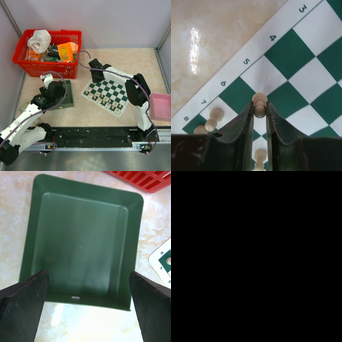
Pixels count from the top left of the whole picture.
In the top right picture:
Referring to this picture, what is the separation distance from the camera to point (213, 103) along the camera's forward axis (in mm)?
188

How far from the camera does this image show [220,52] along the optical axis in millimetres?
164

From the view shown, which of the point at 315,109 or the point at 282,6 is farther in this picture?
the point at 315,109

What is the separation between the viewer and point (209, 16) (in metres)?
0.15

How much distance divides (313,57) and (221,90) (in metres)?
0.11

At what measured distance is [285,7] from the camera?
14.0 cm

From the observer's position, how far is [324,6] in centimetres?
13.5

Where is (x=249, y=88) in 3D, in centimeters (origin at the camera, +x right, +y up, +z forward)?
(-0.7, -0.3, 17.4)

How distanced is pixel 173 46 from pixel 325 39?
0.16 meters

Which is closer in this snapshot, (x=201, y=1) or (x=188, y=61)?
(x=201, y=1)

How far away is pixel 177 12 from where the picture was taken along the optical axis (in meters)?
0.15

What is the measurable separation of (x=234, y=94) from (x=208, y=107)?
1.52 inches

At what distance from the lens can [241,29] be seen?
6.02 inches

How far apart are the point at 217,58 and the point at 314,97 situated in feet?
0.37

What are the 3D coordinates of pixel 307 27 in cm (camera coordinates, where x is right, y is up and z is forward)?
(4.9, 5.5, 14.3)

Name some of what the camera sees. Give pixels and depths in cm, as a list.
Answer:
- cream pawn (260, 100): 15.1 cm

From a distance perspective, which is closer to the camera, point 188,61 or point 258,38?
point 258,38

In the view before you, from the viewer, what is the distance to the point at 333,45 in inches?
5.73
